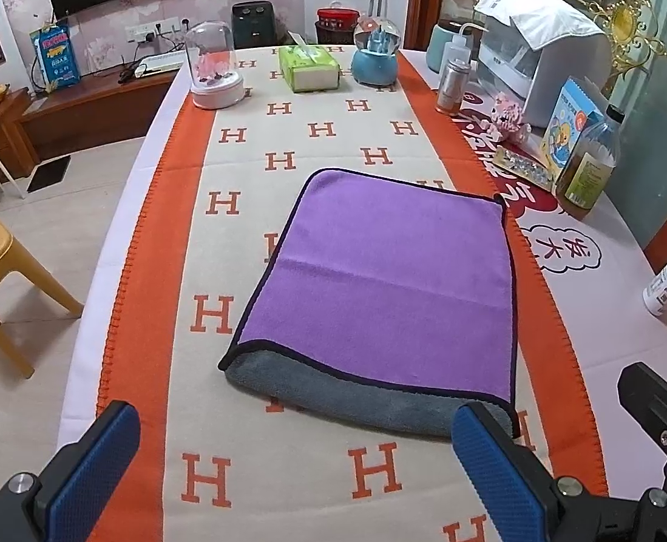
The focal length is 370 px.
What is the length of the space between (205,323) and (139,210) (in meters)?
0.220

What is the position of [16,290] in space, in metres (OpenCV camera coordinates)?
(-1.389, 0.057, 1.207)

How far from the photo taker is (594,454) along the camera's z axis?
301mm

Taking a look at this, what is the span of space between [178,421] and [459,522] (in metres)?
0.276

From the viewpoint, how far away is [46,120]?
5.193 ft

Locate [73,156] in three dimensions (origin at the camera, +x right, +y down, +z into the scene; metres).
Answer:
(-1.534, -0.733, 1.779)

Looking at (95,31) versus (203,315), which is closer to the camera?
(203,315)

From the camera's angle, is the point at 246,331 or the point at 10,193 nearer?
the point at 246,331

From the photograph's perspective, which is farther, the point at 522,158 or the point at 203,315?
the point at 522,158

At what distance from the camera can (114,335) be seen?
13.81 inches

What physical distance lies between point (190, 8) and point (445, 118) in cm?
184.7

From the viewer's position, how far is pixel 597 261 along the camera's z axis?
47.7 cm

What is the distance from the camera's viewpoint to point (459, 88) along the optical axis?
63.3 centimetres

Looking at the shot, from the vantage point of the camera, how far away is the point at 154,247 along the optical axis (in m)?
0.429

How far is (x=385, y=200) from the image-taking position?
0.494 m

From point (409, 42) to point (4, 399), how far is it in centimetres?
229.8

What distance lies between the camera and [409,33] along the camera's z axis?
1471 mm
